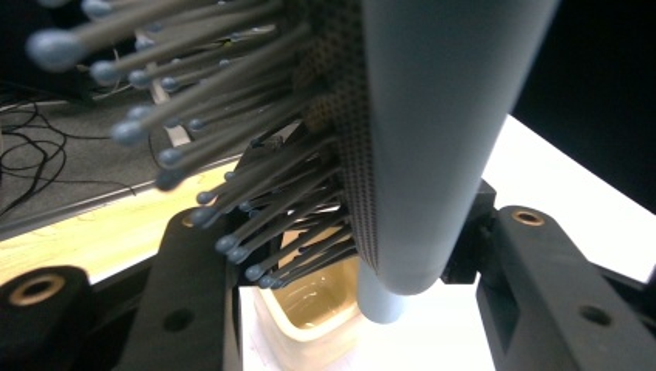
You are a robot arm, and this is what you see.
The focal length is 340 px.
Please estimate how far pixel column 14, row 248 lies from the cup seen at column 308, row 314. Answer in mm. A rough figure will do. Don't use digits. Three hundred thirteen millimetres.
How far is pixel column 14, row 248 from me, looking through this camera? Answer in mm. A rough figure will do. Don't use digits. Three hundred forty-four millimetres.
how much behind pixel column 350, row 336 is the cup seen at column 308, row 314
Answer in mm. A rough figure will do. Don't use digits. Sixty-eight millimetres.
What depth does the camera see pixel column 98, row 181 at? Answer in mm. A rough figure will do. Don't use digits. One thousand two hundred forty-two millimetres.
